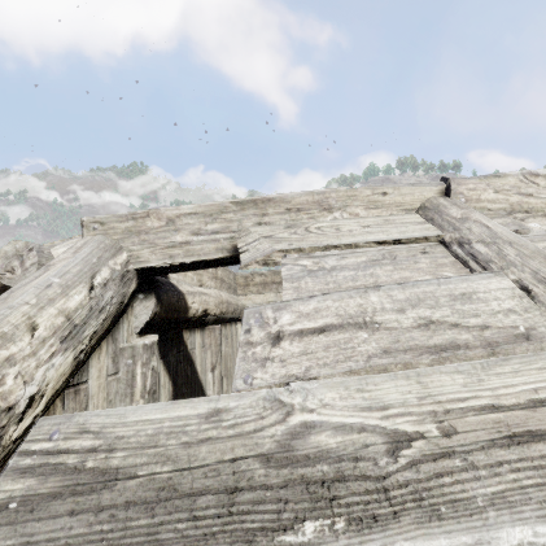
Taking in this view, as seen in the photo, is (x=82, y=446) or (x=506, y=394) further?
(x=82, y=446)

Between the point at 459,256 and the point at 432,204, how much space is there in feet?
2.45

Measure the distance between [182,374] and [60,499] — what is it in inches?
128

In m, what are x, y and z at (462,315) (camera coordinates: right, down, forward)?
(0.73, 0.16, 1.52)

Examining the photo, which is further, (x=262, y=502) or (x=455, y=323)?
(x=455, y=323)

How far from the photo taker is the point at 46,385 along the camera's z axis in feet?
6.50

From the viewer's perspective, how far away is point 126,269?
2949 millimetres

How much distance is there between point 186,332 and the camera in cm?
456

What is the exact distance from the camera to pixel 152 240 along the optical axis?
3.04 m

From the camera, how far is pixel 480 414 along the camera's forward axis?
42.5 inches

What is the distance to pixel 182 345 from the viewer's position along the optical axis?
14.4ft

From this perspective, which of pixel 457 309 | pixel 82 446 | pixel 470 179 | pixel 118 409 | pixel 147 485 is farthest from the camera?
pixel 470 179

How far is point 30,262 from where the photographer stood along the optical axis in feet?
10.2

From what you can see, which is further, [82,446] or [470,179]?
[470,179]

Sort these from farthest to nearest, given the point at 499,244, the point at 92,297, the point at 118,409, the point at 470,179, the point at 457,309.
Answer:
the point at 470,179
the point at 92,297
the point at 499,244
the point at 457,309
the point at 118,409

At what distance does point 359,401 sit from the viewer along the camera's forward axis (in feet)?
4.00

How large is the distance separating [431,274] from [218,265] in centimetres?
176

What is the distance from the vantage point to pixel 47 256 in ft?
10.6

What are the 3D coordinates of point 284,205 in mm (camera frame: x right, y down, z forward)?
(97, -485, 2966)

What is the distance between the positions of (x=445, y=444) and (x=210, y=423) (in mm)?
660

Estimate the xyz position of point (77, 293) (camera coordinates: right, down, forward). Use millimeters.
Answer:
(-1045, 109, 2405)

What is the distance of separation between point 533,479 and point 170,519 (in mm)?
835

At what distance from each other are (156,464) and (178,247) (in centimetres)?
201
